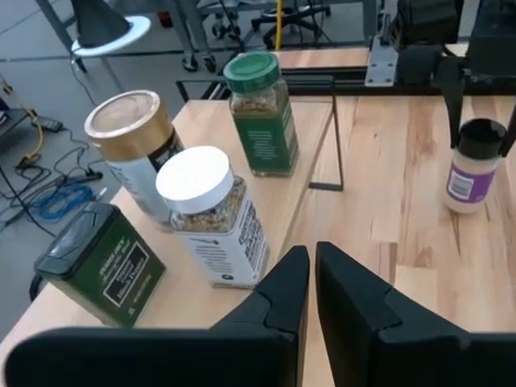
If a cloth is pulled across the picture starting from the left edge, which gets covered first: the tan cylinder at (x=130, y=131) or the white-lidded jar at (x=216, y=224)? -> The tan cylinder.
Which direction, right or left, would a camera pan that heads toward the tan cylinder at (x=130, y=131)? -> Left.
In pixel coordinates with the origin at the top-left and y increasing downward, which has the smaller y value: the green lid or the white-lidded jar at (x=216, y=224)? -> The green lid.
